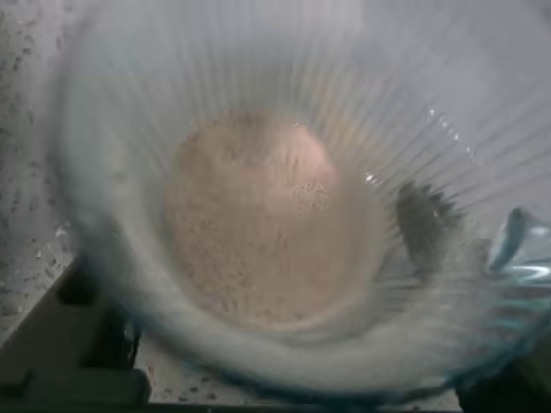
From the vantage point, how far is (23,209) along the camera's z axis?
14.2 centimetres

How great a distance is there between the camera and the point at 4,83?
6.03 inches

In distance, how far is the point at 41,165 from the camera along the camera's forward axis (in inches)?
5.84

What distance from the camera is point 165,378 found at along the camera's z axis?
136 millimetres

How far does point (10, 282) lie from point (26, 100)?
0.08 meters

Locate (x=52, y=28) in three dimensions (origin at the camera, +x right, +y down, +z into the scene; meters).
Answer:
(-0.103, -0.082, 0.165)

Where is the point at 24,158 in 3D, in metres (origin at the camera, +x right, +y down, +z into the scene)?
(-0.104, -0.020, 0.148)

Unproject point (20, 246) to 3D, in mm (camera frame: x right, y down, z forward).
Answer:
(-100, 15, 139)

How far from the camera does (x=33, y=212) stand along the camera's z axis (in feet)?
0.47

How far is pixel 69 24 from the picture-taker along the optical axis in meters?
0.17

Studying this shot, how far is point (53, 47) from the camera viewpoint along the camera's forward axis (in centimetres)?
16.3

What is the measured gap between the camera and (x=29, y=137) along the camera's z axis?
5.91 inches

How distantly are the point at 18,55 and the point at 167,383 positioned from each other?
154 millimetres

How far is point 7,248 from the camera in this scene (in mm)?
137

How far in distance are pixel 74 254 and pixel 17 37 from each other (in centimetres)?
10.4
